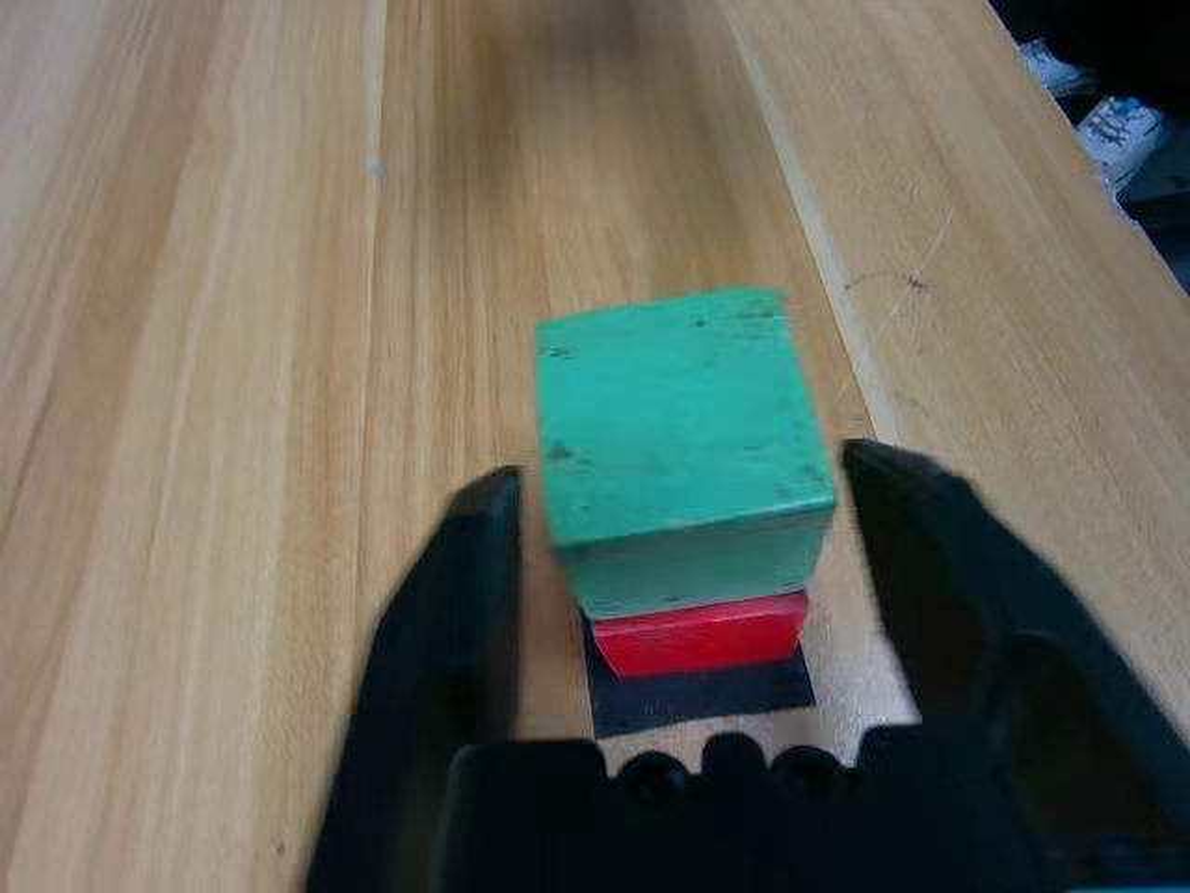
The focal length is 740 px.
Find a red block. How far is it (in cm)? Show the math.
Location: (753, 631)
Endpoints: (602, 654), (802, 624)
Span in the image = √((802 - 602)² + (654 - 624)²) = 202 px
True span ≈ 4.0 cm
Distance = focal length · true span / span in the image = 740 · 4.0 / 202 = 14.7 cm
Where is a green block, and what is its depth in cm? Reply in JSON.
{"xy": [688, 466], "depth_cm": 10.7}
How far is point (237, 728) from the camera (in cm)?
17.3
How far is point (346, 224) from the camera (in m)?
0.258
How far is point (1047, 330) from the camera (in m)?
0.199
